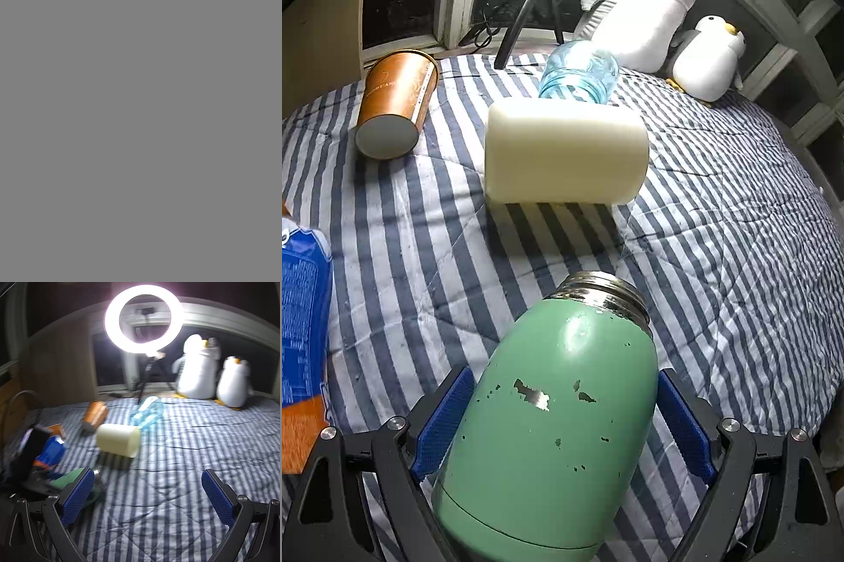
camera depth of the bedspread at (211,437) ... 32.6cm
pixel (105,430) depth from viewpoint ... 30.3cm
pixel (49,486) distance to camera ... 14.1cm
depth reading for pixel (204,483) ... 9.9cm
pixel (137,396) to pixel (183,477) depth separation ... 31.0cm
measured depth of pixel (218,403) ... 45.7cm
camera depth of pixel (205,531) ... 15.2cm
